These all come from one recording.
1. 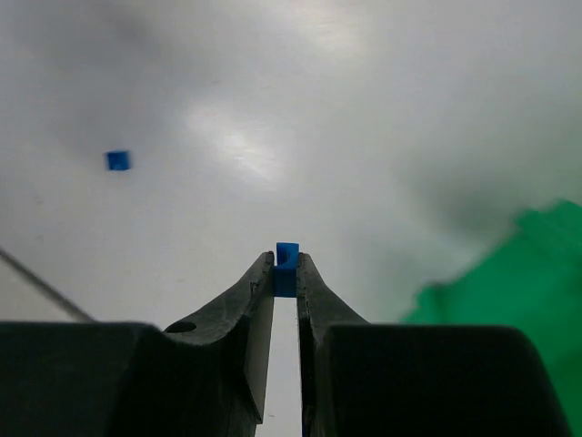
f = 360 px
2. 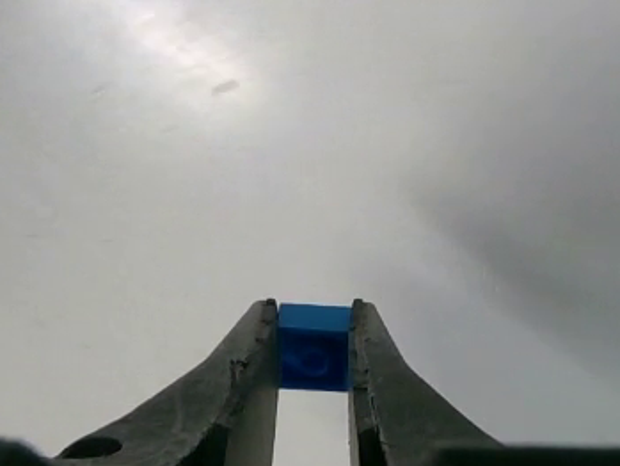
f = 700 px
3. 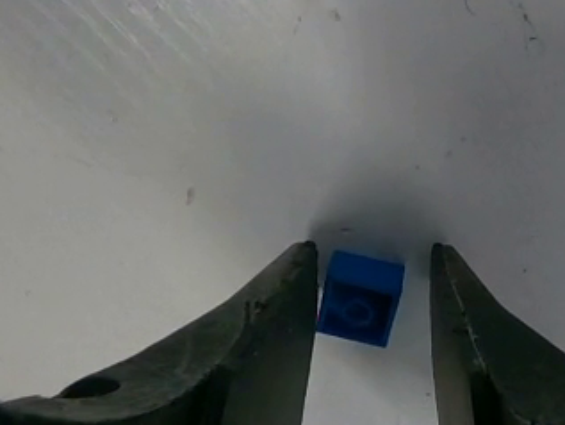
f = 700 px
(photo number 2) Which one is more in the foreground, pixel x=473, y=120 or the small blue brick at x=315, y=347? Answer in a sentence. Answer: Of pixel x=473, y=120 and the small blue brick at x=315, y=347, the camera is closer to the small blue brick at x=315, y=347.
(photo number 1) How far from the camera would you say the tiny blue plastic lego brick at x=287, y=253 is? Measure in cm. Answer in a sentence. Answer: From where the picture was taken, the tiny blue plastic lego brick at x=287, y=253 is about 14.4 centimetres away.
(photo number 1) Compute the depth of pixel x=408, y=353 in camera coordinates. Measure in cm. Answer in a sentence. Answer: Pixel x=408, y=353 appears at a camera distance of 3.3 centimetres.
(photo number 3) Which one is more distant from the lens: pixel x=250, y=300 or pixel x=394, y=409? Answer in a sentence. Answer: Between pixel x=250, y=300 and pixel x=394, y=409, the one lying at greater depth is pixel x=394, y=409.
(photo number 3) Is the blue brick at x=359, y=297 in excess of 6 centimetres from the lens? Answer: Yep
